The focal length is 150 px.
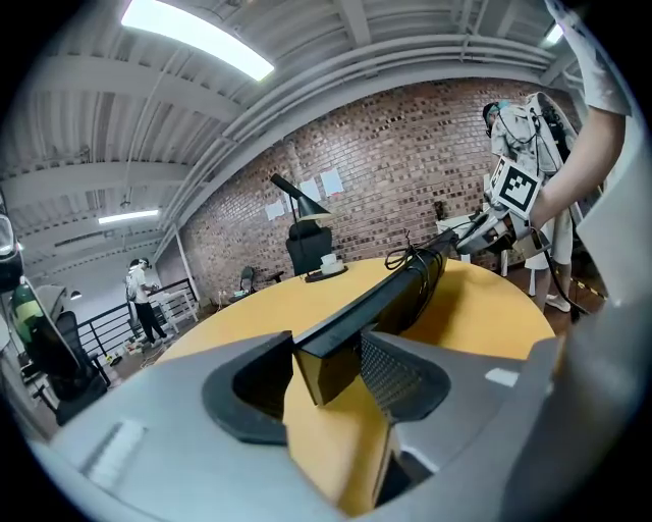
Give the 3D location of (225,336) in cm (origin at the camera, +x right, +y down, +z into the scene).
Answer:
(-29.2, 22.8, 37.8)

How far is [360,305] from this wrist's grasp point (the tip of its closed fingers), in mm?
27

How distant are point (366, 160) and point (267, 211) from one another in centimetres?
149.7

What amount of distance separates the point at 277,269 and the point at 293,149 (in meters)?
1.74

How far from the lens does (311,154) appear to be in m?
1.70

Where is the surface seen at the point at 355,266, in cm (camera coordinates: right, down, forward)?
(14.5, 3.6, 74.0)

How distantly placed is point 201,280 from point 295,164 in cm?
382.2

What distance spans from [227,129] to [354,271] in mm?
2317

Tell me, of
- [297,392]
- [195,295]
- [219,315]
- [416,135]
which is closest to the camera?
[297,392]

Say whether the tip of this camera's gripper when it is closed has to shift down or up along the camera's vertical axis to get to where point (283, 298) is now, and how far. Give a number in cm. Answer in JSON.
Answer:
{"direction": "down", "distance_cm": 10.1}

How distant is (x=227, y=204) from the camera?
2.42 meters

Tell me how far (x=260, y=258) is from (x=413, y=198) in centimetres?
229.8

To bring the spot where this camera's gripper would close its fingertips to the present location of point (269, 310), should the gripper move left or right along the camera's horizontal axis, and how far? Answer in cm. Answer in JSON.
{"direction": "left", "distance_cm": 20.0}

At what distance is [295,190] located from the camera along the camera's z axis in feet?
2.17

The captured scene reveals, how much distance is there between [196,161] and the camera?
83.14 inches

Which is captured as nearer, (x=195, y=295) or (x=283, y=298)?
(x=283, y=298)

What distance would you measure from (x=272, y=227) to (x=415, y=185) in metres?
1.91

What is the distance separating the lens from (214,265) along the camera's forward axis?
3.01 meters

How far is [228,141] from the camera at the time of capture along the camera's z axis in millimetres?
1584

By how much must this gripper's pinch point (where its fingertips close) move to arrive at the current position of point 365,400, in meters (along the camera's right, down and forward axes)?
(0.035, 0.098, 0.018)

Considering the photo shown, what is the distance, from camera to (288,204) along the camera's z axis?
1.98 meters

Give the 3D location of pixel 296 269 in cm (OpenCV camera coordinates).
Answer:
(-30.0, 11.0, 161.1)

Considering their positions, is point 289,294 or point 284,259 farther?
point 284,259

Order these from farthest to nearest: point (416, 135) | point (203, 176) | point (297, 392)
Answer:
point (203, 176) → point (416, 135) → point (297, 392)

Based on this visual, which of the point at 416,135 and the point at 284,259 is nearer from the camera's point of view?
the point at 416,135

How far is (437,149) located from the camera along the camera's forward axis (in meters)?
1.20

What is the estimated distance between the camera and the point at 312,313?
15.76 inches
